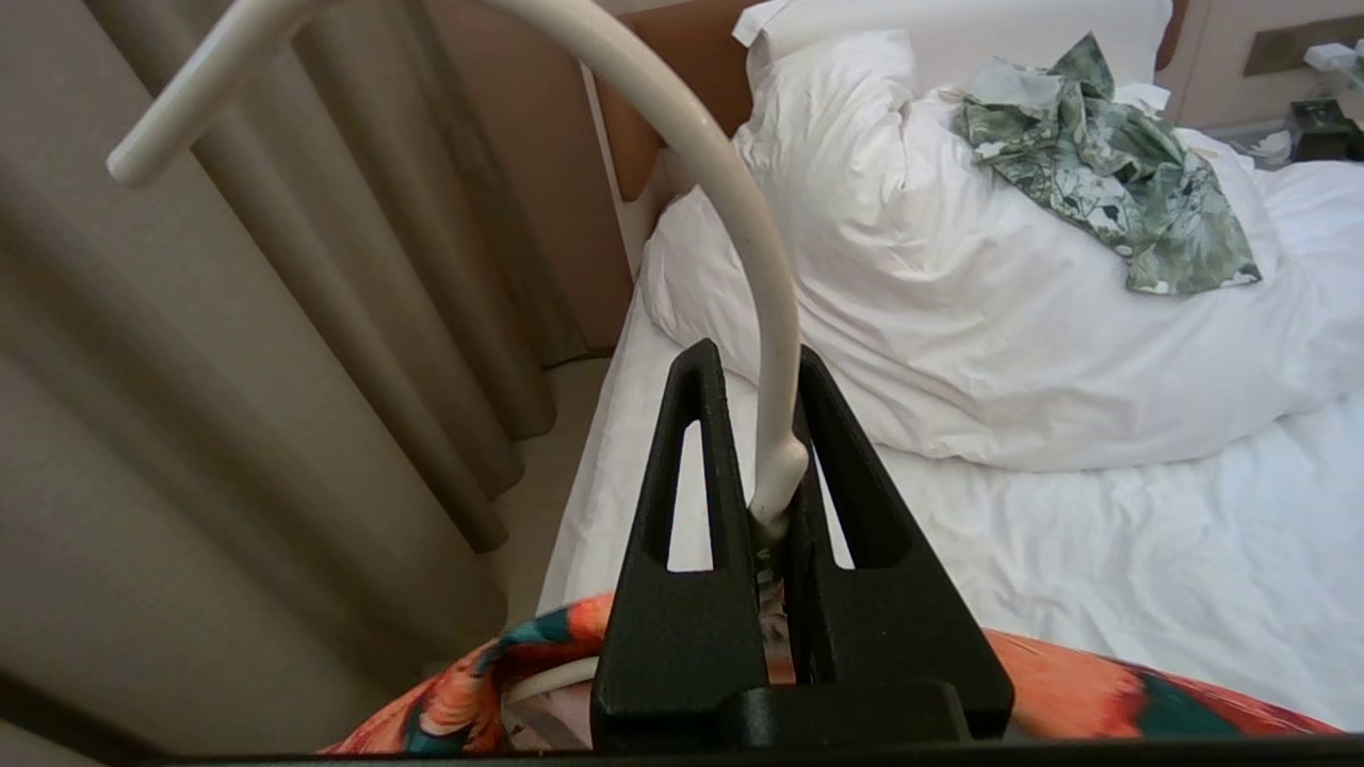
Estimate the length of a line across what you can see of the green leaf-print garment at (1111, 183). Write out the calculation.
True size: about 41.4 cm
Edge pixels: (1001, 61), (1207, 289)
Size in the image = sqrt((1207 - 1001)^2 + (289 - 61)^2) = 307 px
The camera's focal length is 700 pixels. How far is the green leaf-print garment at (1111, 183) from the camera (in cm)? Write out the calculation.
Distance = focal length * true size / size in the image = 700 * 41.4 / 307 = 94.4 cm
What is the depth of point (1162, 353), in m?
0.858
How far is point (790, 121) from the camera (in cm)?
101.4
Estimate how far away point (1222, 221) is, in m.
0.848
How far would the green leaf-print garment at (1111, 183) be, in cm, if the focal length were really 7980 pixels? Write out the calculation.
Distance = focal length * true size / size in the image = 7980 * 41.4 / 307 = 1076.1 cm
